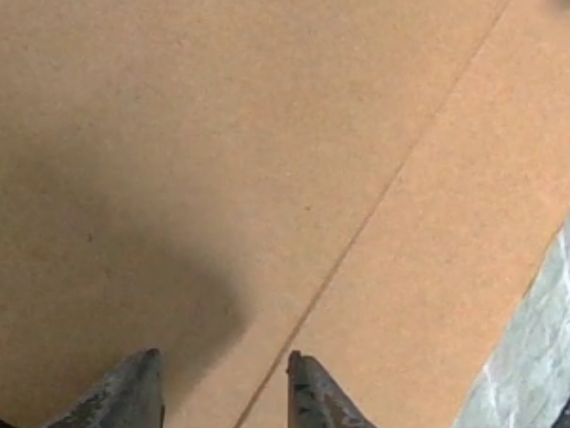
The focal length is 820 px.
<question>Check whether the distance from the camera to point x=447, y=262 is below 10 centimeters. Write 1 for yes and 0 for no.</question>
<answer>0</answer>
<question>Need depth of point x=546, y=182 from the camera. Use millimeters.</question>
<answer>207 millimeters</answer>
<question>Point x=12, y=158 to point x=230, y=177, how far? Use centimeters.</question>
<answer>4.0 centimeters</answer>
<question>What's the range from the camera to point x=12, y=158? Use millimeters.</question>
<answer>128 millimeters</answer>
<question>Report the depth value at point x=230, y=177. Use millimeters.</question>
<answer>152 millimeters</answer>
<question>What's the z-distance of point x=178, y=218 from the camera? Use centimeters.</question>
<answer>14.6 centimeters</answer>
